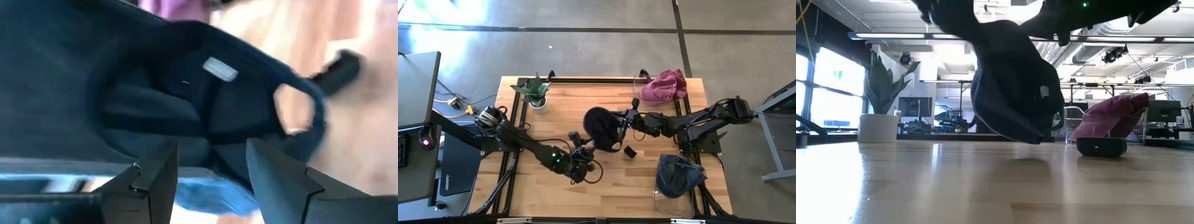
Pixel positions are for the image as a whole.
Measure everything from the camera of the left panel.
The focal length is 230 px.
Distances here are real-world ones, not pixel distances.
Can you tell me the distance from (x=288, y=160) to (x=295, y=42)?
362mm

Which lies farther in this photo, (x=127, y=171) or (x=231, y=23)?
(x=231, y=23)

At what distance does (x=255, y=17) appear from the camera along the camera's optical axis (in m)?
0.50

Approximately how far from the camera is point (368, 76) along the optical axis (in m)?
0.28

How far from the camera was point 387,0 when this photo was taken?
0.33 metres

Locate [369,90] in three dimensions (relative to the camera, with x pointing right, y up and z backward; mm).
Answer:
(207, 27, -273)

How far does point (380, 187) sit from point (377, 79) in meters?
0.14

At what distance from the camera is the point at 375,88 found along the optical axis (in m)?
0.27

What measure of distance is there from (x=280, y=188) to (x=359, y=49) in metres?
0.33

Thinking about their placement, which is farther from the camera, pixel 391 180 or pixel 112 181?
pixel 391 180

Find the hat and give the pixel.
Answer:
(112,80)

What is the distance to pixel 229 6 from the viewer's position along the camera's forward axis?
1.953 ft

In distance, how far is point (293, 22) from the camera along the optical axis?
0.42m

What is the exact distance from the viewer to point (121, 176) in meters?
0.07

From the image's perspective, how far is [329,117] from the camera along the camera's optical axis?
280mm

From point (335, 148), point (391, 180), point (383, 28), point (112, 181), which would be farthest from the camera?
point (383, 28)

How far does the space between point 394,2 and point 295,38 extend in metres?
0.14

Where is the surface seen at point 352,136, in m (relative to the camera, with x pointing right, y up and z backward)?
(0.173, -0.028, -0.253)
